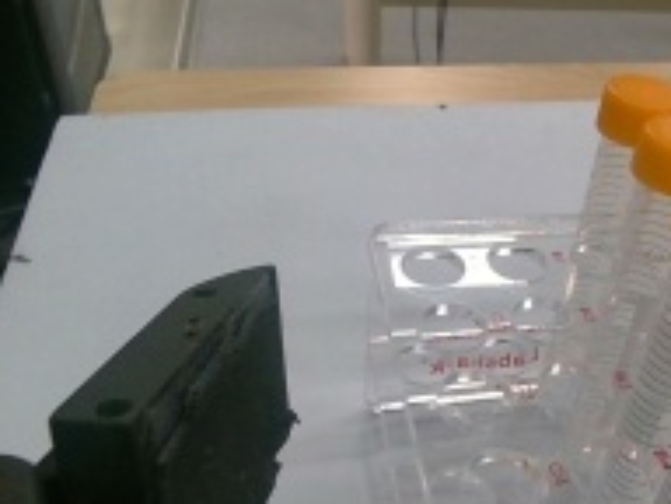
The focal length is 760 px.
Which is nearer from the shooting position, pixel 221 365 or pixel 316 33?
pixel 221 365

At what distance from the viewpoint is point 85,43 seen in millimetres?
1803

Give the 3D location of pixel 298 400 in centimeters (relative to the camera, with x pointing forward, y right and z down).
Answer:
(26.0, -1.2, 5.0)

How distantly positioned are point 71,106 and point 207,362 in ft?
5.111

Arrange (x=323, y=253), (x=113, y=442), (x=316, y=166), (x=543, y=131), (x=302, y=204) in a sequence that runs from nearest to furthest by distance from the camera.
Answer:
(x=113, y=442), (x=323, y=253), (x=302, y=204), (x=316, y=166), (x=543, y=131)

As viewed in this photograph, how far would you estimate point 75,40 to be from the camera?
1.705 m

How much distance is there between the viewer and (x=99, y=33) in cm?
193.9

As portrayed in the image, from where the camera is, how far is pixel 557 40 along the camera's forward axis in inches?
92.02

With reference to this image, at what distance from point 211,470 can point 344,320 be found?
8.50 inches

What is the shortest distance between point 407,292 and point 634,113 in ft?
0.239

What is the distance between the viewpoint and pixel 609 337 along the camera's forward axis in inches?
6.96

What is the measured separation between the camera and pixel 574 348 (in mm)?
181

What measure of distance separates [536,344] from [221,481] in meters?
0.121

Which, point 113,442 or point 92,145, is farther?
point 92,145

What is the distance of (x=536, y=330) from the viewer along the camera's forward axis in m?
0.185

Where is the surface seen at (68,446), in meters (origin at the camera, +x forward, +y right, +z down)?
(0.069, -0.022, 0.017)

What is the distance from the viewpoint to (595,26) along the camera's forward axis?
2432 mm
